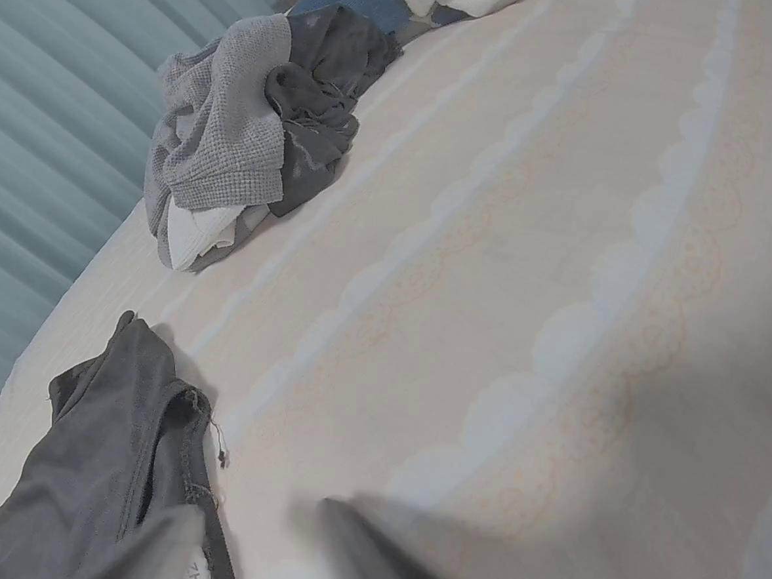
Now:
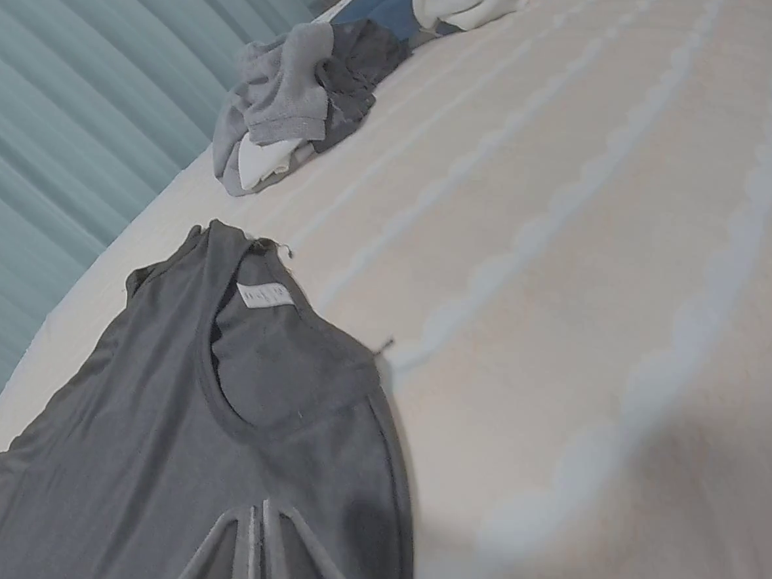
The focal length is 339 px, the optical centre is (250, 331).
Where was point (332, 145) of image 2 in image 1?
[297, 206]
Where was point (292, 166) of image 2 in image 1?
[240, 238]
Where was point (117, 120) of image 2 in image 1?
[75, 148]
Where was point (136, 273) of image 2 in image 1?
[61, 377]
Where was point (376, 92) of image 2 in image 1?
[357, 111]
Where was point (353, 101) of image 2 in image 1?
[324, 133]
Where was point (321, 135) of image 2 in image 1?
[276, 195]
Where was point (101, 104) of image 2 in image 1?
[56, 131]
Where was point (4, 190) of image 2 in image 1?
out of view
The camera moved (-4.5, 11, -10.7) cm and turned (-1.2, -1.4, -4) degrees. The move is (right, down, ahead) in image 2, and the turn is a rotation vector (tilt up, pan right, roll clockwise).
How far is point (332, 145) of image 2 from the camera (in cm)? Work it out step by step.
In image 1: (297, 206)
Lens distortion: too large to triangulate
Depth ≈ 33.4 cm
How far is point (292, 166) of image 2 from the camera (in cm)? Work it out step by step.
In image 1: (240, 238)
Lens distortion: too large to triangulate
Depth ≈ 36.4 cm
